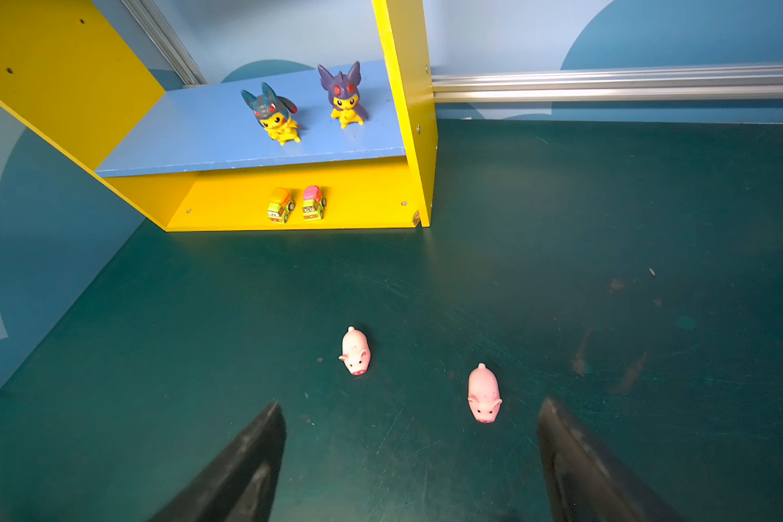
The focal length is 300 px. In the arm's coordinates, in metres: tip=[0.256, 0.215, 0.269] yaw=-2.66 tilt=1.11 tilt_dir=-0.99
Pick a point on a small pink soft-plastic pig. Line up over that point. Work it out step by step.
Small pink soft-plastic pig: pixel (485, 402)
Going straight down, the gripper lands at: (454, 467)
Gap right in the image ≈ 0.038 m
Gap up in the image ≈ 0.050 m
Image right, in the arm's axes = (cos(yaw), sin(yaw)) = (cos(-2.66), sin(-2.66)) = (-0.886, -0.463)
Image up, in the arm's axes = (-sin(yaw), cos(yaw)) = (0.463, -0.886)
Move = gap right × image right + gap up × image up = 0.038 × (-0.886, -0.463) + 0.050 × (0.463, -0.886) = (-0.011, -0.062) m
Target = tip + move = (0.256, 0.215) + (-0.011, -0.062) = (0.245, 0.153) m
Distance to move = √((-0.011)² + (-0.062)²) = 0.063 m
Lined up before the move (within 0.02 m)? 0.063 ≥ 0.02, so no
